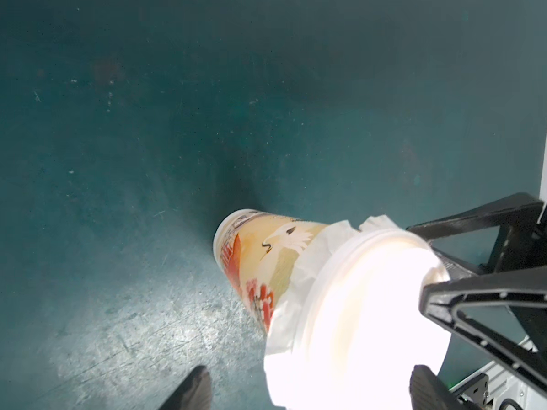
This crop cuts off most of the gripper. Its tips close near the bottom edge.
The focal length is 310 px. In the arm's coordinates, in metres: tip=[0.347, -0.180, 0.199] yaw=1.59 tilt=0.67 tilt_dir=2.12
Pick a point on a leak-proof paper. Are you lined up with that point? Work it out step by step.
Leak-proof paper: at (286, 323)
Where the gripper would land if lowered vertically: (267, 342)
Gap right in the picture ~ 0.008 m
Gap up in the picture ~ 0.005 m
Picture right, in the arm's axes = (cos(yaw), sin(yaw)) = (cos(1.59), sin(1.59)) = (-0.019, 1.000)
Picture up, in the arm's axes = (-sin(yaw), cos(yaw)) = (-1.000, -0.019)
Move = gap right * picture right + gap up * picture up = 0.008 * (-0.019, 1.000) + 0.005 * (-1.000, -0.019) = (-0.005, 0.008) m
Target = tip + move = (0.347, -0.180) + (-0.005, 0.008) = (0.342, -0.172) m
Distance to move = sqrt((-0.005)**2 + 0.008**2) = 0.009 m
Lined up (within 0.02 m)? 0.009 < 0.02, so yes
